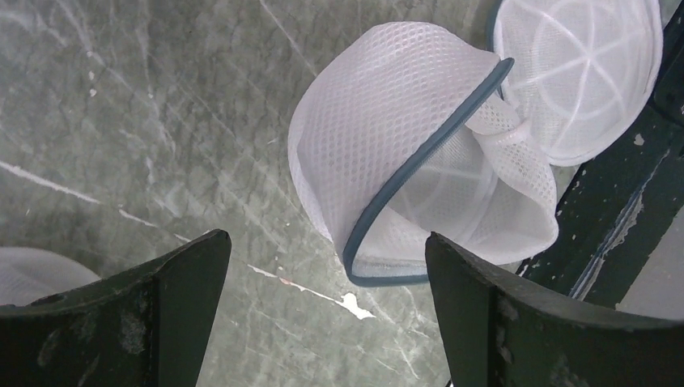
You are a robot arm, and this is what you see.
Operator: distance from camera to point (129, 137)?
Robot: 23.7 cm.
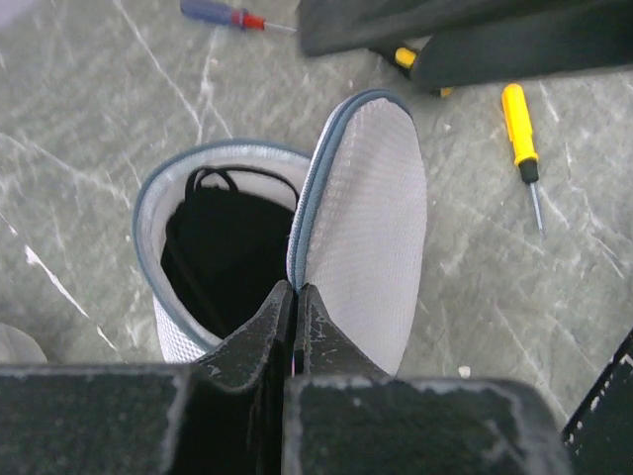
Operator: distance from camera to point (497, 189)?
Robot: 36.7 cm.
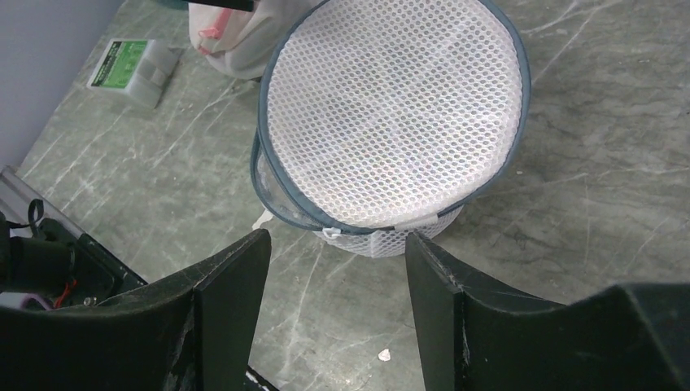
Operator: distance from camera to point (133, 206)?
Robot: 44.7 cm.
